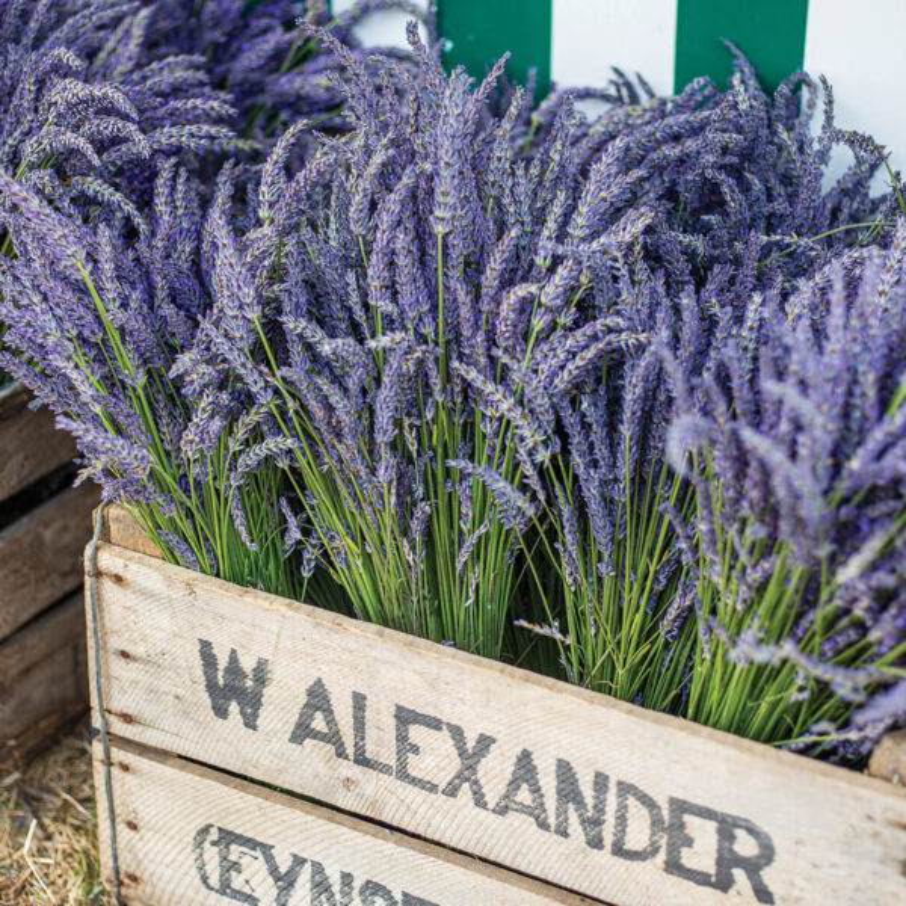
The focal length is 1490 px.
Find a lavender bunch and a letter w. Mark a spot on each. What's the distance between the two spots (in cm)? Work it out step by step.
Lavender bunch: pixel (417, 337), depth: about 104.2 cm
Letter w: pixel (233, 684), depth: about 110.3 cm
Difference across the image: about 28.8 cm
Depth difference = 110.3 - 104.2 = 6.1 cm
Total distance = sqrt(difference across the image^2 + depth difference^2) = sqrt(28.8^2 + 6.1^2) = 29.4 cm
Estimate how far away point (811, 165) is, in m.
1.12
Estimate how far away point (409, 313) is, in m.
1.01
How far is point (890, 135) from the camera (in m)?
1.21
